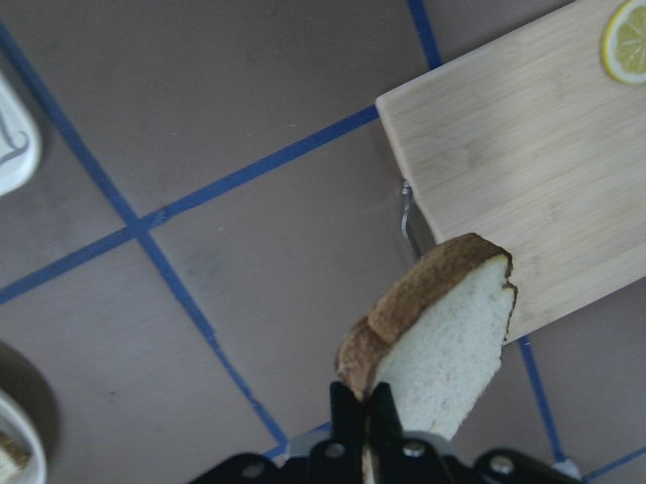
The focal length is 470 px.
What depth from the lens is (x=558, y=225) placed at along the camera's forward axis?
368 millimetres

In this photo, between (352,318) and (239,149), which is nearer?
(239,149)

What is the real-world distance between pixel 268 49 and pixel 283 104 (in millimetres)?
34

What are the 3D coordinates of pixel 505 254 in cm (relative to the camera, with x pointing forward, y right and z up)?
(17.5, 6.7, -0.5)

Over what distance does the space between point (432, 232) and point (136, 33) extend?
0.793ft

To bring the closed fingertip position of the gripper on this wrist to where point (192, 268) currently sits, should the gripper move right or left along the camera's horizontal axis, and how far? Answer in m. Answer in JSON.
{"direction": "left", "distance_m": 0.109}

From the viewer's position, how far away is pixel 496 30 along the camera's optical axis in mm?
318

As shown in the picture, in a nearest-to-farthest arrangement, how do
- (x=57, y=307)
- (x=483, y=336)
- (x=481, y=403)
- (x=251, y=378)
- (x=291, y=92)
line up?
1. (x=483, y=336)
2. (x=291, y=92)
3. (x=57, y=307)
4. (x=251, y=378)
5. (x=481, y=403)

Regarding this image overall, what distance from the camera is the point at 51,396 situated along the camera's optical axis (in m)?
0.36

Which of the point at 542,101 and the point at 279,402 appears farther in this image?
the point at 279,402

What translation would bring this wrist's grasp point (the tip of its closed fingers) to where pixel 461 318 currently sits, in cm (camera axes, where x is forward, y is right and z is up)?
(1.1, 3.8, 3.0)

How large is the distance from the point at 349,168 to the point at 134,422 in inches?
10.66

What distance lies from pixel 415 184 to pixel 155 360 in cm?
24.0

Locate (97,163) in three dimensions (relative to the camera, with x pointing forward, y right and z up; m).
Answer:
(0.306, -0.148, 0.051)

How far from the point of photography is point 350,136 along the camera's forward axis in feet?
1.08

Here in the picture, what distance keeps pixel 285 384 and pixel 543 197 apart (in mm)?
256

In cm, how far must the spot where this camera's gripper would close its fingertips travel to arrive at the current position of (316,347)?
23.2

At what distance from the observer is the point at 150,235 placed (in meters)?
0.33

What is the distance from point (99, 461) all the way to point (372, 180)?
1.068 feet

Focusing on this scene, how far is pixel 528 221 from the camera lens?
14.22 inches

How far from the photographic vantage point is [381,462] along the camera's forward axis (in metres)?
0.11

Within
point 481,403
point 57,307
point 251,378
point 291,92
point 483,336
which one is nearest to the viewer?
point 483,336

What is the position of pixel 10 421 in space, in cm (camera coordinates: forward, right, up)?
(36.2, -24.4, -14.0)

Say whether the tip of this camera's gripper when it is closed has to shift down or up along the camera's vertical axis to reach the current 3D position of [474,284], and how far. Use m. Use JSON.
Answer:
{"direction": "up", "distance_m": 0.042}

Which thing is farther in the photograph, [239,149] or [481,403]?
[481,403]

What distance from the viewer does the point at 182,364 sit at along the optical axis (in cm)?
37.3

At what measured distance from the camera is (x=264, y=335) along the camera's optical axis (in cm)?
37.6
